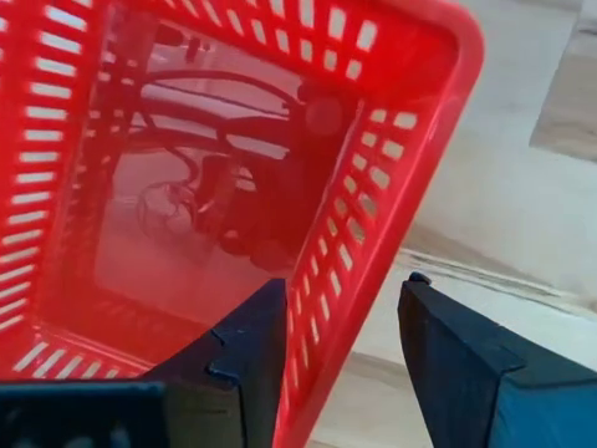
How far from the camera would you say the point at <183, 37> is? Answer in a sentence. The scene depth at the point at <183, 37> is 12.7 centimetres.
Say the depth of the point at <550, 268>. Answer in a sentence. The camera is separated from the point at <550, 268> by 13.5 centimetres.
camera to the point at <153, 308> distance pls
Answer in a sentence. The point at <153, 308> is at a depth of 15.0 centimetres.
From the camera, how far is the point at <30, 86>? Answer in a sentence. The distance between the lens and the point at <30, 86> is 12.2 centimetres.
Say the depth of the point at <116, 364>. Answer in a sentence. The distance from the camera to the point at <116, 364> is 15.3 centimetres.
